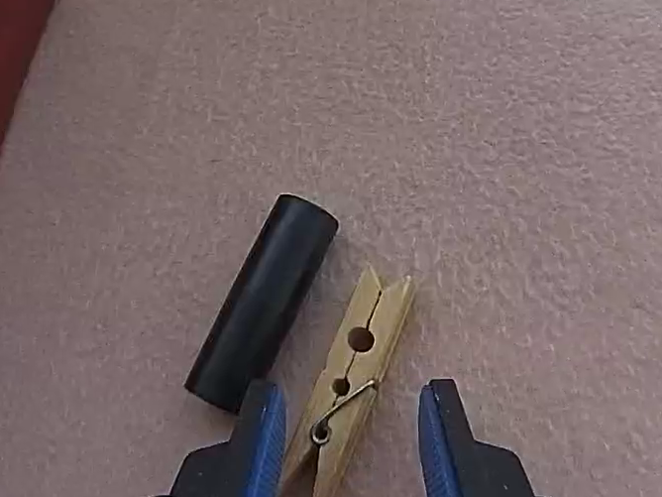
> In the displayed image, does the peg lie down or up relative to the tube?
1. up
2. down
2
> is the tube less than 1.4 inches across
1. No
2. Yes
2
